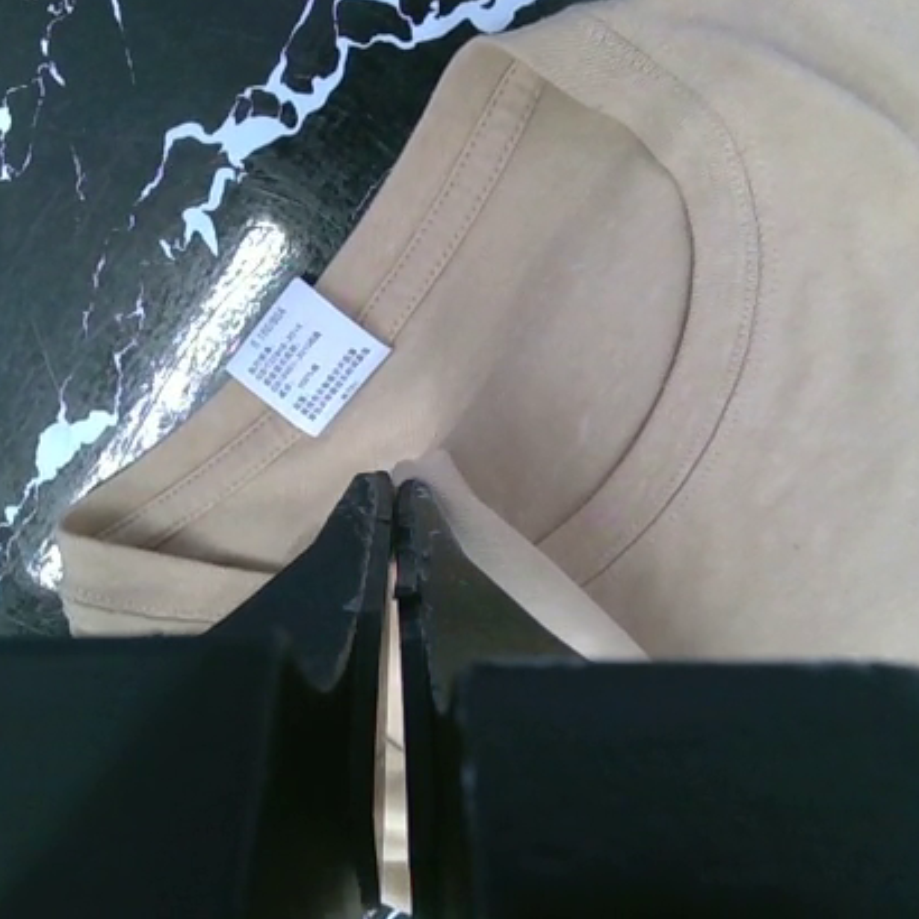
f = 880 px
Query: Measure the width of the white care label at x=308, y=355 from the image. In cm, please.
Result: It's about 3.0 centimeters across.
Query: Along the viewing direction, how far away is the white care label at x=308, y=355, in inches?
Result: 8.8 inches from the camera.
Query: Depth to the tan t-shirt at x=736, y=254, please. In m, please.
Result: Approximately 0.220 meters.
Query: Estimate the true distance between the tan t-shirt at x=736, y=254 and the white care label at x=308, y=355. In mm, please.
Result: Somewhere around 111 millimeters.
